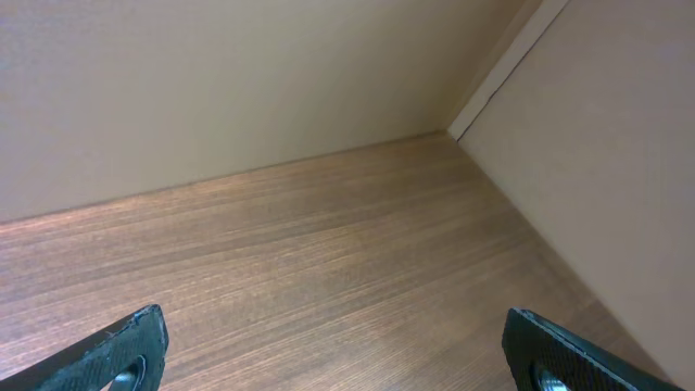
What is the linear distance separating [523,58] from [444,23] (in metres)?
0.20

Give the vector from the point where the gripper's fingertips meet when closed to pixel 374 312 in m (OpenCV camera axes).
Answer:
(0.037, 0.112, 0.343)

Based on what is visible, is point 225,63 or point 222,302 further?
point 222,302

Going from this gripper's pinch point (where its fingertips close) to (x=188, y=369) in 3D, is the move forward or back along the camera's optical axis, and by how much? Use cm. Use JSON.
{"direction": "forward", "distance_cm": 25.2}

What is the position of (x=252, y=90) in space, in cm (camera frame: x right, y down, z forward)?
(-10.6, -12.0, 40.6)

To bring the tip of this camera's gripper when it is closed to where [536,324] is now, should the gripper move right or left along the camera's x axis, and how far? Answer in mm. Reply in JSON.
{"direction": "right", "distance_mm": 45}

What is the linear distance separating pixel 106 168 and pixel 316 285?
0.903 feet

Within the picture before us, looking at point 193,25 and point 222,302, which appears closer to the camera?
point 193,25

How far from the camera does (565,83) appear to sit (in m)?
0.55

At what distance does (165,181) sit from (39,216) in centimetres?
13.6

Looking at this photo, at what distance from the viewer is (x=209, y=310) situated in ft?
1.27

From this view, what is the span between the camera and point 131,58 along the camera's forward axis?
308 mm

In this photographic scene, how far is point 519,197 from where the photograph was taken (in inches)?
25.33

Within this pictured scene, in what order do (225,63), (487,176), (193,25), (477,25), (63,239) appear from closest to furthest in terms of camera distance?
(193,25), (225,63), (63,239), (477,25), (487,176)

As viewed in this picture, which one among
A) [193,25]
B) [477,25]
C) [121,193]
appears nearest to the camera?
[193,25]

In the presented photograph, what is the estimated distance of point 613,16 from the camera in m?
0.48

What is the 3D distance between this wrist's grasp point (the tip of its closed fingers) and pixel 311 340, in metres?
0.33

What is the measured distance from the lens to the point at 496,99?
648 millimetres

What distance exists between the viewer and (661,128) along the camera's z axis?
1.523 ft

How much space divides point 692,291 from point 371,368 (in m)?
0.45

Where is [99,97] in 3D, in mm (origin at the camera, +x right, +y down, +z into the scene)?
(-226, -89, 321)

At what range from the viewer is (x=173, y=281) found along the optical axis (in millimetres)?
397

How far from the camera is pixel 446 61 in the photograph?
0.55 m

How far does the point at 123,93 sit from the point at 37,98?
63mm

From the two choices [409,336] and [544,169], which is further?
[544,169]

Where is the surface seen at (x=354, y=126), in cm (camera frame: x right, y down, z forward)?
(1.6, -10.8, 56.4)

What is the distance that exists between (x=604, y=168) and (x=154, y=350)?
62.6cm
